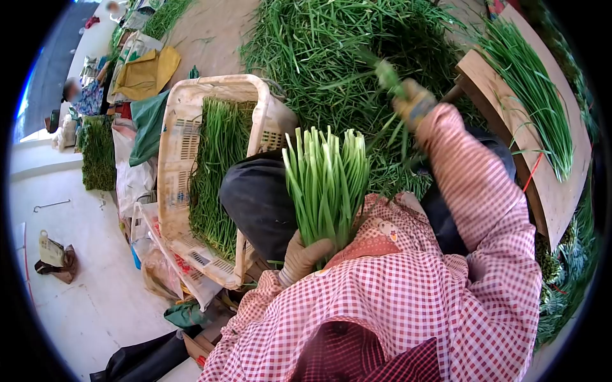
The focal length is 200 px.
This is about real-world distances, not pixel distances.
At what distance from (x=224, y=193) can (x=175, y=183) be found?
0.541 metres

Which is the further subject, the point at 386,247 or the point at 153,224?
the point at 153,224

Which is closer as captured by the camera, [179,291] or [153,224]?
[179,291]

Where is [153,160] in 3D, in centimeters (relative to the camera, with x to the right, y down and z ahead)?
(-104.9, -17.8, 101.8)

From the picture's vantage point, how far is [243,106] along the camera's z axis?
657mm

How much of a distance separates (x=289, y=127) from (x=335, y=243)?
51.6 centimetres

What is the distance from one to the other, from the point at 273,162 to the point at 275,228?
0.438 ft

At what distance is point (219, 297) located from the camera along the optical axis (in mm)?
977

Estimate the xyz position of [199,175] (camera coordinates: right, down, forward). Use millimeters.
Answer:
(-486, -49, 778)

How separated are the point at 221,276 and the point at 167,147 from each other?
1.774ft

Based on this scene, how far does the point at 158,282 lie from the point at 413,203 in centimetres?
114.6

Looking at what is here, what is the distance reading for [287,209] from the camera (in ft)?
1.265

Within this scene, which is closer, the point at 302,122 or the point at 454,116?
the point at 454,116

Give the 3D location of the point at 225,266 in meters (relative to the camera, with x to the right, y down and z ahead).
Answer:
(-0.316, 0.308, 0.658)

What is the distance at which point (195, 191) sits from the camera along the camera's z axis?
802 millimetres

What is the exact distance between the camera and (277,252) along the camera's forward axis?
14.67 inches

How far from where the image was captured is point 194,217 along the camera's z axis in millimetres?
799

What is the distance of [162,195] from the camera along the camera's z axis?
65.5 centimetres

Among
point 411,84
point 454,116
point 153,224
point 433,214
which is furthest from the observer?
point 153,224

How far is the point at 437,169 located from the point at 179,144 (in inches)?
34.24

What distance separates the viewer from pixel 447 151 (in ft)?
0.771

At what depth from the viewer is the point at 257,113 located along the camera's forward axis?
44.5cm

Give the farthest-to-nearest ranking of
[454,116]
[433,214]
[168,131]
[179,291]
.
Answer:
[179,291] → [168,131] → [433,214] → [454,116]
